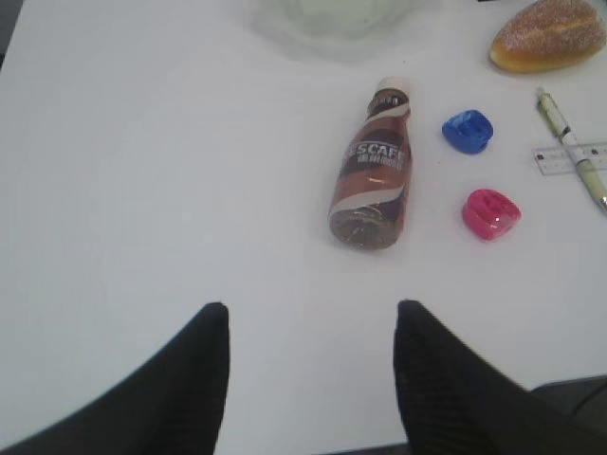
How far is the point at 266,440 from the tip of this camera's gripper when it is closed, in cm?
22.6

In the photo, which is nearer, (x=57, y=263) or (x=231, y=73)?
(x=57, y=263)

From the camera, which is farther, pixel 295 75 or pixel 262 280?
pixel 295 75

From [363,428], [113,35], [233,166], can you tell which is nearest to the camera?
[363,428]

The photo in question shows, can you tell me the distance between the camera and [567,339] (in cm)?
34.0

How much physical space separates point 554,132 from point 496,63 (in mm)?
100

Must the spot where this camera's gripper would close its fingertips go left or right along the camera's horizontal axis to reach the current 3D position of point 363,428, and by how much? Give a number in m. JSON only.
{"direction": "right", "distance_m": 0.037}

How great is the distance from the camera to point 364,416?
31.7cm

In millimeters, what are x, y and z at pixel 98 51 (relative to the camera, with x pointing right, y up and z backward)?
(-226, 175, -516)

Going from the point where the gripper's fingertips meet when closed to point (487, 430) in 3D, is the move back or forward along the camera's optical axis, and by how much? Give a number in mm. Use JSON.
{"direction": "back", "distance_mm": 54}

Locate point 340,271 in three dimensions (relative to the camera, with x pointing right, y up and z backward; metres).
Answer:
(0.028, -0.048, -0.371)

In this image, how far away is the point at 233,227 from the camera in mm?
394

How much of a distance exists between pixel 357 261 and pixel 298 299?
5.7cm

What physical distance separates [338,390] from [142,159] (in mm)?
268

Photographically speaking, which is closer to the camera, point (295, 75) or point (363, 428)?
point (363, 428)

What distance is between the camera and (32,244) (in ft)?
1.281

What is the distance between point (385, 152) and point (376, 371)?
162 millimetres

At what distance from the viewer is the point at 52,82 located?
49.1cm

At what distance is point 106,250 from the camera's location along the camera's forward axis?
38.5cm

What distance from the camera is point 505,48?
462mm

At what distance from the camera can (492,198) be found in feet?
1.263

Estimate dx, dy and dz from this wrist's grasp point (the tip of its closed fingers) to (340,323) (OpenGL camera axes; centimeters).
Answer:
(2.4, -5.2, -22.9)

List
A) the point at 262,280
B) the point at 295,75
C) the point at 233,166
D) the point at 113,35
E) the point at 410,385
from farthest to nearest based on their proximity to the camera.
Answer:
the point at 113,35
the point at 295,75
the point at 233,166
the point at 262,280
the point at 410,385

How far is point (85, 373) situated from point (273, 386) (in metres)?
0.134

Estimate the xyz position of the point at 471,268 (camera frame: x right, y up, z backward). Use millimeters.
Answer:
(132, -45, -371)

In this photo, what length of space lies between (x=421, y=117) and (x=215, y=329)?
0.397 meters

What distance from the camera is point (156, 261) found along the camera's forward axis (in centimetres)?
38.0
